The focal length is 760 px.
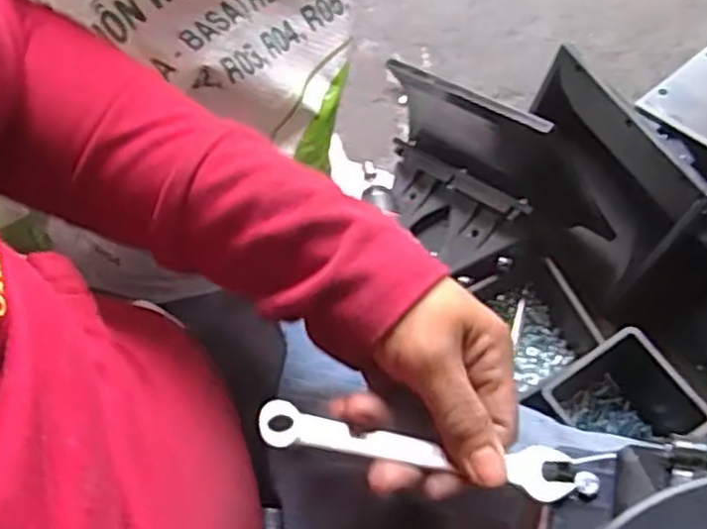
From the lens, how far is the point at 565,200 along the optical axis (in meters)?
0.826

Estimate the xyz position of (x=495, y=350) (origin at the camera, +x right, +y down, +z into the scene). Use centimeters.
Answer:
(6.3, 3.8, 33.3)

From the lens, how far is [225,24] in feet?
1.715

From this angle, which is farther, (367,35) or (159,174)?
(367,35)

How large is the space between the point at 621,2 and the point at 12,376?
118.4 cm

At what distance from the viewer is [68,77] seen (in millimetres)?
369

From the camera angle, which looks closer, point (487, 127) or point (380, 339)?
point (380, 339)

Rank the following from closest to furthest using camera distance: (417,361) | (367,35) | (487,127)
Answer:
(417,361), (487,127), (367,35)

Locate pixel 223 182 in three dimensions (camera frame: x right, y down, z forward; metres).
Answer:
(-0.059, -0.037, 0.351)

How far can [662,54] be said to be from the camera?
1.092 meters

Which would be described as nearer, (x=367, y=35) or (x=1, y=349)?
(x=1, y=349)

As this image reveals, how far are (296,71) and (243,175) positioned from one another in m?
0.226

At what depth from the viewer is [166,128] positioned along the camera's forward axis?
1.207 ft

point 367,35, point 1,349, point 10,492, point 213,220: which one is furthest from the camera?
point 367,35

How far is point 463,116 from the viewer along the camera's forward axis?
83.9 cm

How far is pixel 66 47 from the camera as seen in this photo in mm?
383

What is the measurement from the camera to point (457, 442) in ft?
1.027

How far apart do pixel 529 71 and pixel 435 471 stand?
2.862 ft

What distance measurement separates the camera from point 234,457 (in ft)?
1.266

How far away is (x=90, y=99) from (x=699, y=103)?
0.692 meters

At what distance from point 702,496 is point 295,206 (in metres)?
0.215

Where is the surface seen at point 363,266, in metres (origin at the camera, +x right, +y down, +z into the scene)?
(0.005, 0.001, 0.320)

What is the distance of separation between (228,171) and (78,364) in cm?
12.2
